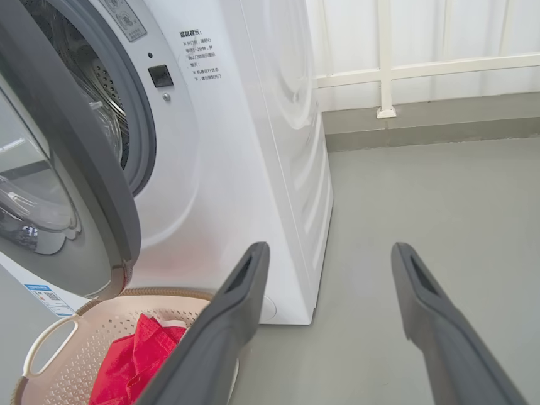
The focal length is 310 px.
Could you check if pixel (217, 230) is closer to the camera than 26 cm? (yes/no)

no

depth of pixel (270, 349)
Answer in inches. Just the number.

22.8

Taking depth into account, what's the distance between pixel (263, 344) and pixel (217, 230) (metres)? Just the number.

0.263

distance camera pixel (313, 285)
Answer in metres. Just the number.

0.611

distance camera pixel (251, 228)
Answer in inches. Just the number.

17.9

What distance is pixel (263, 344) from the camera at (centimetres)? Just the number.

59.1

